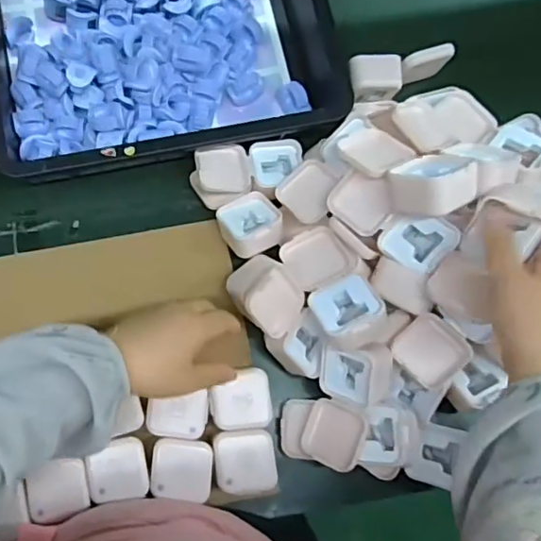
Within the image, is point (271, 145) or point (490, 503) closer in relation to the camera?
point (490, 503)

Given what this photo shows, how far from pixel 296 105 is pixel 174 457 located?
1.269 feet

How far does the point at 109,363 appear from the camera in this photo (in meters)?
0.37

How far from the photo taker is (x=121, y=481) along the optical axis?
490 mm

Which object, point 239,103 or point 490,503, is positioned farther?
point 239,103

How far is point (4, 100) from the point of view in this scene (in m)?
0.57

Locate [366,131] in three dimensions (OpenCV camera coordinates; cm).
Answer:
(8.4, -13.2, 56.3)

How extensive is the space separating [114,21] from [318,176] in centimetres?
28.6

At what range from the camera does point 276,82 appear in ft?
2.12

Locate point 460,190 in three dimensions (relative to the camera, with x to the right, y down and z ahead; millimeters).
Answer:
(146, -65, 499)

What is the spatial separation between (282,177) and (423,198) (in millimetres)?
156

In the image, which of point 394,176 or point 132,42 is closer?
point 394,176

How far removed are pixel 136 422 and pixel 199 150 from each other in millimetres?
281

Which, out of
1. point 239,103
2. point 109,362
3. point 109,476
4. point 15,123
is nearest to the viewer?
point 109,362

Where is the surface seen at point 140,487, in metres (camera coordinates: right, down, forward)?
(-0.119, 0.195, 0.495)

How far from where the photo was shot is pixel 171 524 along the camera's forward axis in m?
0.44

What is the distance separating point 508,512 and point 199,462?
24.0 centimetres

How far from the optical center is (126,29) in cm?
60.1

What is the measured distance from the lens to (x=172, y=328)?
430mm

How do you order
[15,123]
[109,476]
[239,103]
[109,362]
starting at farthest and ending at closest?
[239,103]
[15,123]
[109,476]
[109,362]

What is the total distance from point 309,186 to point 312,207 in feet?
0.07

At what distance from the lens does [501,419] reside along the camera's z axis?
0.42 meters

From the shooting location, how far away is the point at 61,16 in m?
0.60
